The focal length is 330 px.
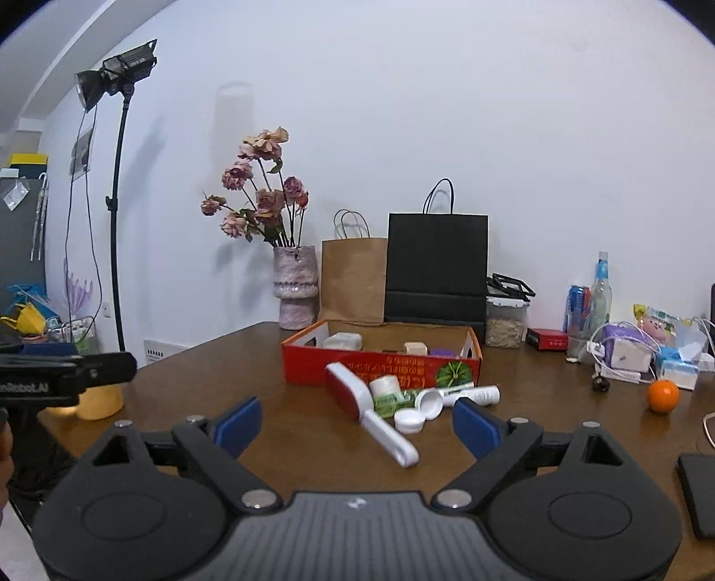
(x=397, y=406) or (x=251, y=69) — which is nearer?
(x=397, y=406)

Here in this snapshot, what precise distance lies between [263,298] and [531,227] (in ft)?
2.832

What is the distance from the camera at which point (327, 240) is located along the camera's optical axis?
98.0cm

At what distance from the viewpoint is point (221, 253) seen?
1121 mm

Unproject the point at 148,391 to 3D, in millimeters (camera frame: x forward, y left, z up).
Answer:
(498, 375, -123)

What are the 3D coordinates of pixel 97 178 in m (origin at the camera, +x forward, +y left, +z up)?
(1.334, 1.507, 0.833)

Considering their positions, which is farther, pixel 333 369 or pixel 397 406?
pixel 333 369

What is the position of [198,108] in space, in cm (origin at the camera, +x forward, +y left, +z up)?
(103.9, 65.6, 87.9)

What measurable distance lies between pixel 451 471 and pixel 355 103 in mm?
995

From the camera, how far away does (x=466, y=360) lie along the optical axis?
483mm

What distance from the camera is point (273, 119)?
3.127 ft

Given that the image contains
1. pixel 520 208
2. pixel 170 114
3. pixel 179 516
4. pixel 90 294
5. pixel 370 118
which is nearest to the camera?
pixel 179 516

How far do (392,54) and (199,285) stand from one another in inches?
42.43

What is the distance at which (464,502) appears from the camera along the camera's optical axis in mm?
55

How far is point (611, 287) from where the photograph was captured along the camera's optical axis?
0.732m

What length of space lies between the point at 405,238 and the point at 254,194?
0.552 m

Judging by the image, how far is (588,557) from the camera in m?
0.033

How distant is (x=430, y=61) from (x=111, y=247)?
1173mm

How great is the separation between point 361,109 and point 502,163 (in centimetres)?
44.6

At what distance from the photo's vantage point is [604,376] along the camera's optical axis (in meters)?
0.515

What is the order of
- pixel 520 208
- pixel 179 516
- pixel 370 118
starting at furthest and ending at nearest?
pixel 370 118, pixel 520 208, pixel 179 516

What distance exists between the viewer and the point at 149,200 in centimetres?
120.7

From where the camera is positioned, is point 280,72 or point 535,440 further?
point 280,72
